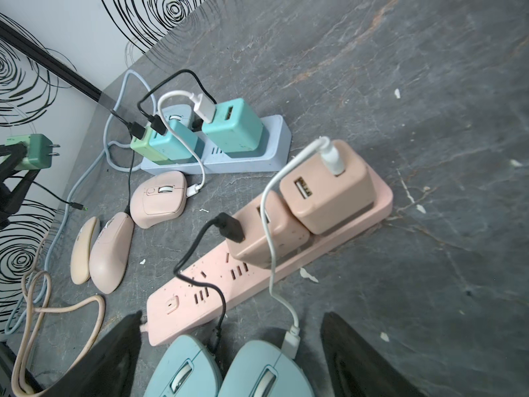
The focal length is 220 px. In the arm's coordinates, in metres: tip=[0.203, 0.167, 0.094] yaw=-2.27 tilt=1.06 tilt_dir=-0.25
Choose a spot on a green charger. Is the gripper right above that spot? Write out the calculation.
Green charger: at (36, 151)
Spot straight below the gripper: (310, 318)
Error right in the picture ≈ -0.298 m
Error up in the picture ≈ 0.185 m
Picture right, in the arm's axes = (cos(yaw), sin(yaw)) = (cos(-2.27), sin(-2.27)) = (-0.644, -0.765)
Picture up, in the arm's axes = (-sin(yaw), cos(yaw)) = (0.765, -0.644)
Move = error right * picture right + error up * picture up = -0.298 * (-0.644, -0.765) + 0.185 * (0.765, -0.644) = (0.333, 0.109) m
Target = tip + move = (0.203, 0.167) + (0.333, 0.109) = (0.536, 0.276) m
Distance to move = sqrt(0.333^2 + 0.109^2) = 0.350 m
Lined up (within 0.02 m)? 0.350 >= 0.02, so no
